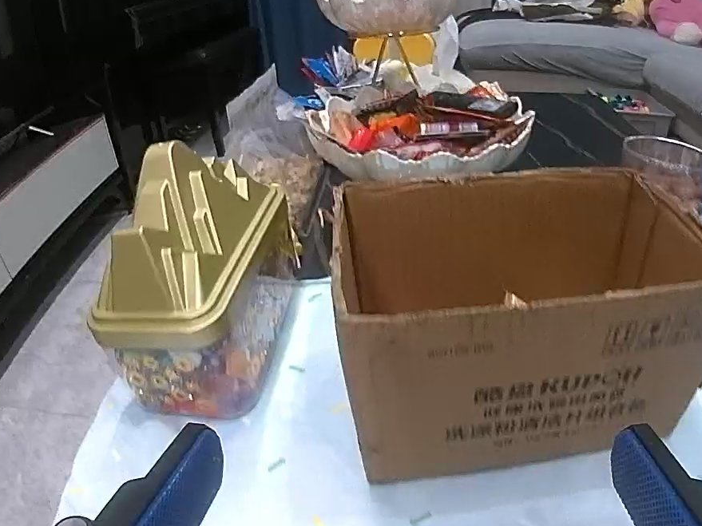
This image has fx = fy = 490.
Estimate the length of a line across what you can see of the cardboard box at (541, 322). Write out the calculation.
Physical span ≈ 20.3 cm
Opposite edges: (526, 172), (555, 457)
Span in the image = √((555 − 526)² + (457 − 172)²) = 286 px
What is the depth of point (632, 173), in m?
0.35
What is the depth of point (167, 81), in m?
1.71
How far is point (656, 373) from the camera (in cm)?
27.2
